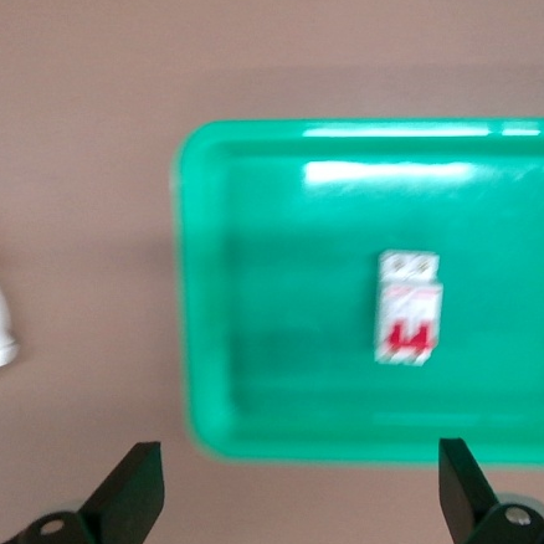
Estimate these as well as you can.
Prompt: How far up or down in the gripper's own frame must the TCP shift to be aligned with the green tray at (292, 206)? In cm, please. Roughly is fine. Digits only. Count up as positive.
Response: 9

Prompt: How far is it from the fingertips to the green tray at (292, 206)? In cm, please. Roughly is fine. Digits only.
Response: 25

